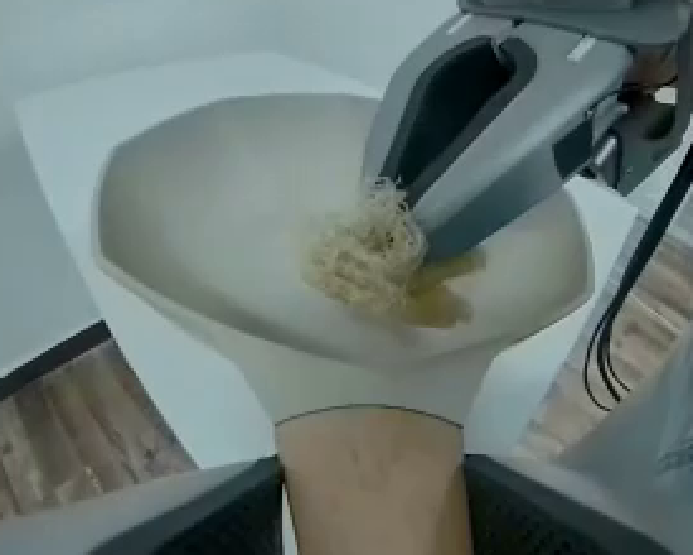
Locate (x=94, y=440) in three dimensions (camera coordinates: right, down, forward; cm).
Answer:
(-65.8, 41.6, 85.1)

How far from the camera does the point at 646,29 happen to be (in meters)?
0.090

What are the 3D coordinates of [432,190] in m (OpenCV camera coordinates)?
(0.028, -0.029, 0.121)

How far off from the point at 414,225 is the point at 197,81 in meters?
0.720

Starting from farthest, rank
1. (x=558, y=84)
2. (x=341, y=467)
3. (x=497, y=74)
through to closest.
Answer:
(x=497, y=74)
(x=558, y=84)
(x=341, y=467)

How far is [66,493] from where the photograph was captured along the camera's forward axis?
0.745 meters

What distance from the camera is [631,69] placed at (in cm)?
9.6

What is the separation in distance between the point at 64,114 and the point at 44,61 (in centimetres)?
30.4

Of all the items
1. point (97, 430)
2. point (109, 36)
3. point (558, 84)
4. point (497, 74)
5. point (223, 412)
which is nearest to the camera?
point (558, 84)

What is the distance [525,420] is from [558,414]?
3.156ft

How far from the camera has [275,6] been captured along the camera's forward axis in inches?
38.56

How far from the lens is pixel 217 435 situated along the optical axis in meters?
0.196

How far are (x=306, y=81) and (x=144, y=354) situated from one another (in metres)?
0.677

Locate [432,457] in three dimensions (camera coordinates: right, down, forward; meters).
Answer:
(0.020, 0.043, 0.084)

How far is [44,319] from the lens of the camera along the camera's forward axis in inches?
35.45

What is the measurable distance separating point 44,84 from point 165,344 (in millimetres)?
816

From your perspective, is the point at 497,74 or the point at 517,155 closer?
the point at 517,155

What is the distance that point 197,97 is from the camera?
594mm

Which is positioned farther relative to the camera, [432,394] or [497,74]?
[497,74]

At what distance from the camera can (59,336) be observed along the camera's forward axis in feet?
3.128

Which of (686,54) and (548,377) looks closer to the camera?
(686,54)

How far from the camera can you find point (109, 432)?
0.872 meters
